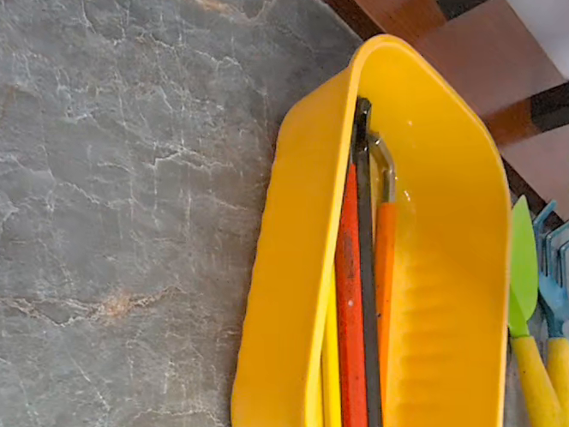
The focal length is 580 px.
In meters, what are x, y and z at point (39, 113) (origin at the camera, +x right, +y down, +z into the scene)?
(-0.110, -0.042, 0.252)

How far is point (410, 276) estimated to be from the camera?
422 millimetres

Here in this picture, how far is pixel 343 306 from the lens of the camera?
0.360m

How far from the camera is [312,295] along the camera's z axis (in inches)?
10.46

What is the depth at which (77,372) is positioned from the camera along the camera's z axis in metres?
0.234

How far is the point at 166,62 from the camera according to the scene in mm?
315

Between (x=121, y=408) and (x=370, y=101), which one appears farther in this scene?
(x=370, y=101)

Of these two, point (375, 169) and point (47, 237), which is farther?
point (375, 169)

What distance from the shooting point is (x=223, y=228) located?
318 millimetres

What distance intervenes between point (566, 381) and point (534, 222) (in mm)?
134

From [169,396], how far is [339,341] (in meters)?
0.125

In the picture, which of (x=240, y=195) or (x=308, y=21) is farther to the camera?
(x=308, y=21)

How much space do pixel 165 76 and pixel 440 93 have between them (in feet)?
0.547

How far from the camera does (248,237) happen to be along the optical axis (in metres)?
0.331

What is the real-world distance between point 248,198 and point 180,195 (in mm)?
48

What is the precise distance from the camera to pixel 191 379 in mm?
279

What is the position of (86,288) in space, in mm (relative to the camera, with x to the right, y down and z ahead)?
(-89, 31, 248)

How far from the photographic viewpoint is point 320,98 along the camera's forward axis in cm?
33.9

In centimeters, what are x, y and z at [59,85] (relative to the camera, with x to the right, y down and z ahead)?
(-10.4, -5.5, 26.3)

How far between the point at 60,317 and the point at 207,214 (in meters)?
0.103

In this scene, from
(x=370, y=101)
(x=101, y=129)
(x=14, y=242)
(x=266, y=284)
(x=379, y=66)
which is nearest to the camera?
(x=14, y=242)

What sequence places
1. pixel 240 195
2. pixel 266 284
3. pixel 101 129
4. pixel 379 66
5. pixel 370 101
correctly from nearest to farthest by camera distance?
pixel 101 129, pixel 266 284, pixel 240 195, pixel 379 66, pixel 370 101
